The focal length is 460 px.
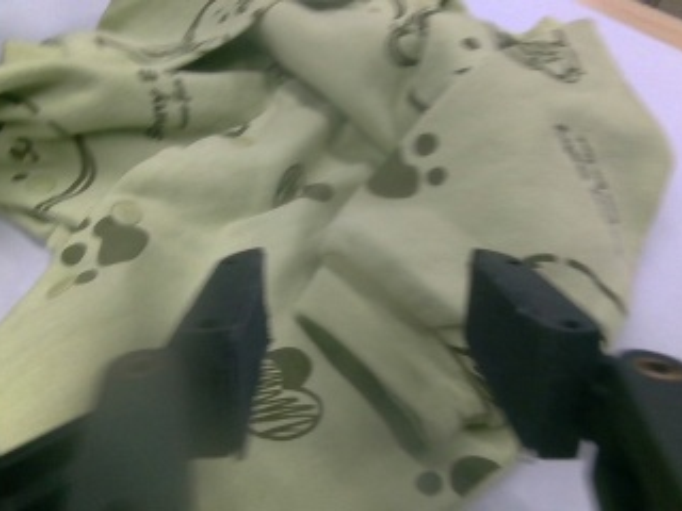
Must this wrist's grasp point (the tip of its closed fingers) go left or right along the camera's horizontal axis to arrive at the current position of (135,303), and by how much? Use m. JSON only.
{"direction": "left", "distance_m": 0.064}

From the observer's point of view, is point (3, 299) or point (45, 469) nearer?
point (45, 469)

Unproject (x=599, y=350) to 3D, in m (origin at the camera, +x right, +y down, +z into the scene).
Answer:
(0.038, 0.014, 0.069)

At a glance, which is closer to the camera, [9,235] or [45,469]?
[45,469]

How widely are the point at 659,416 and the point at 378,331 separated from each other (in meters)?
0.086

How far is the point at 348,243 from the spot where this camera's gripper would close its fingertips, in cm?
3.0

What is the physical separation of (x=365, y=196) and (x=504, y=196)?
0.140 feet

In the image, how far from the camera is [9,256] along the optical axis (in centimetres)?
15.3

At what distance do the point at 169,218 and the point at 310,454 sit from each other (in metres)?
0.093

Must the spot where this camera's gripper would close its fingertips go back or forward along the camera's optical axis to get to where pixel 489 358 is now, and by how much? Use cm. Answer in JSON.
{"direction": "back", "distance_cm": 2.7}

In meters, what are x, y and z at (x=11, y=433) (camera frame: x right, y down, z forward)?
(-0.062, 0.034, 0.085)

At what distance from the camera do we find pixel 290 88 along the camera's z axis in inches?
8.05

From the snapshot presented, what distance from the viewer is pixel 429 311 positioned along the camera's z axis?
0.129 m

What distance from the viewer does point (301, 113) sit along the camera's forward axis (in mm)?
195

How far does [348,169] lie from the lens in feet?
0.612

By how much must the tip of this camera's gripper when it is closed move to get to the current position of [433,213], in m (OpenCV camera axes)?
(0.024, -0.019, 0.034)

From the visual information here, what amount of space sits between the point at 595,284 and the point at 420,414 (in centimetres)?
6.3

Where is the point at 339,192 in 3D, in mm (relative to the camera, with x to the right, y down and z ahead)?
(-1, -24, 178)

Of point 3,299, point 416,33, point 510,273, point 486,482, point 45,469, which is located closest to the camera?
point 45,469

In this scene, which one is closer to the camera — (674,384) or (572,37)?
(674,384)

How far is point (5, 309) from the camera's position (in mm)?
142

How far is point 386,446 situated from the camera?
0.128m

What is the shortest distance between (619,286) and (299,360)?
0.097m

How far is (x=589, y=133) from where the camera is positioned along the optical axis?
6.25 inches

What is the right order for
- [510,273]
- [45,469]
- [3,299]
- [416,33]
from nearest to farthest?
1. [45,469]
2. [510,273]
3. [3,299]
4. [416,33]

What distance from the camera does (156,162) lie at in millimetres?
166

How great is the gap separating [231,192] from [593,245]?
12.2 centimetres
